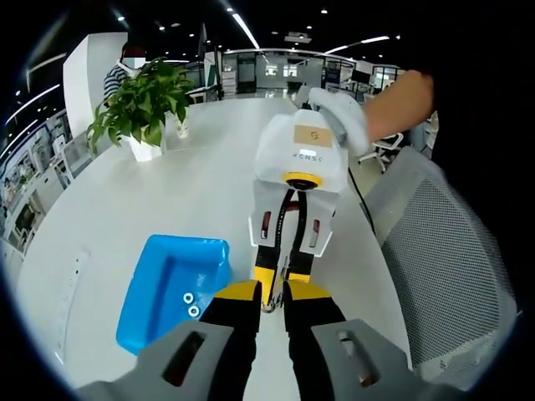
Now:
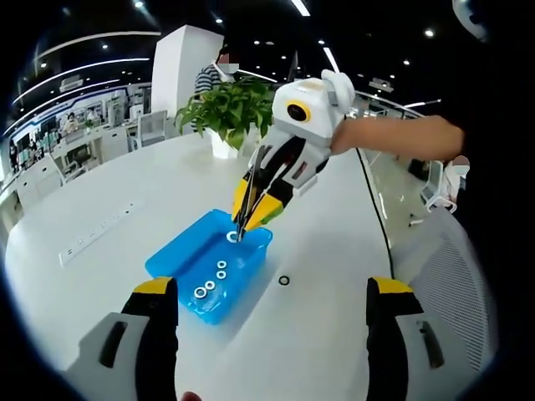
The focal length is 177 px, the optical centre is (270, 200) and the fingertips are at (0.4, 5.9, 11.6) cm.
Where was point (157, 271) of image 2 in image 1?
[131, 338]
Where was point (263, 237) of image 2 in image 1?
[220, 251]
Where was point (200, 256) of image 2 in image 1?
[162, 295]
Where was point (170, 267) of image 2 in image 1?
[141, 325]
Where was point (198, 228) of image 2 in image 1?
[147, 263]
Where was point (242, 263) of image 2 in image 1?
[209, 286]
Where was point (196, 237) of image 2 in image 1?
[149, 275]
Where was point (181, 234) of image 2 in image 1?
[133, 277]
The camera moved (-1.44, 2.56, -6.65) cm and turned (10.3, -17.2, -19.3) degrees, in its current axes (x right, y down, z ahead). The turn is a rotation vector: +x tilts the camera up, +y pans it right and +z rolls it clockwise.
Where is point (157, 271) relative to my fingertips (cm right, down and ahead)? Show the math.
Match in image 1: (131, 338)
Lens distortion: too large to triangulate
Estimated depth ≈ 19.9 cm
Right of the camera ≈ -16.1 cm
Down from the camera ≈ 10.2 cm
Offset = (right, down, depth) - fingertips = (-16.1, 10.2, 19.9) - (0.4, 5.9, 11.6) = (-16.5, 4.3, 8.3) cm
Is that point where the fingertips would close? no
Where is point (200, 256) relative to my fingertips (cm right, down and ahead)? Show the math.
Match in image 1: (162, 295)
Lens distortion: too large to triangulate
Estimated depth ≈ 27.2 cm
Right of the camera ≈ -11.9 cm
Down from the camera ≈ 9.4 cm
Offset = (right, down, depth) - fingertips = (-11.9, 9.4, 27.2) - (0.4, 5.9, 11.6) = (-12.3, 3.5, 15.6) cm
Is that point where the fingertips would close? no
